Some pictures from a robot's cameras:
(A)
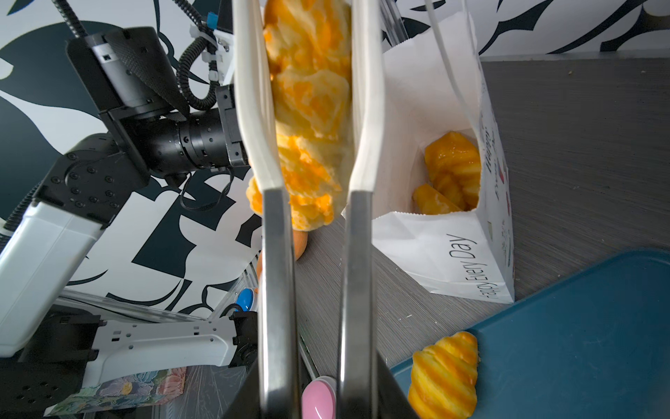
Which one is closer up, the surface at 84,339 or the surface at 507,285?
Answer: the surface at 507,285
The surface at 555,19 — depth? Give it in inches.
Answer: about 16.0 in
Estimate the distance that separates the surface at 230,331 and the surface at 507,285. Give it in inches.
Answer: about 16.5 in
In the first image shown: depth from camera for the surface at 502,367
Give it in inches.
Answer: about 11.6 in
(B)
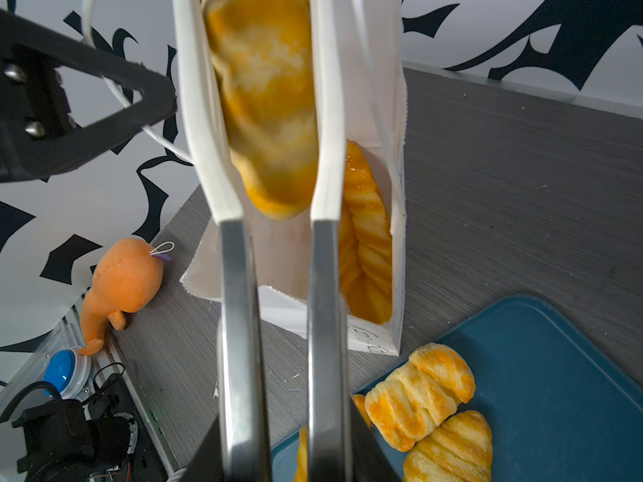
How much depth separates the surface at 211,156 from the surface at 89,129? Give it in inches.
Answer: about 1.9 in
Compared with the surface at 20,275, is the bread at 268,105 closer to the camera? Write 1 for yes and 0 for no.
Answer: 1
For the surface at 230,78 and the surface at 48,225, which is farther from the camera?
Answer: the surface at 48,225
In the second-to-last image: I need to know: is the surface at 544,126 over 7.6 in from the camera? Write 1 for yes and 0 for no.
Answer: 1
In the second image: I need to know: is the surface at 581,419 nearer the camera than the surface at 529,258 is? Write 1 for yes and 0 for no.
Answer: 1
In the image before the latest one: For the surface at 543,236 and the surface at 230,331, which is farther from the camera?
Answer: the surface at 230,331
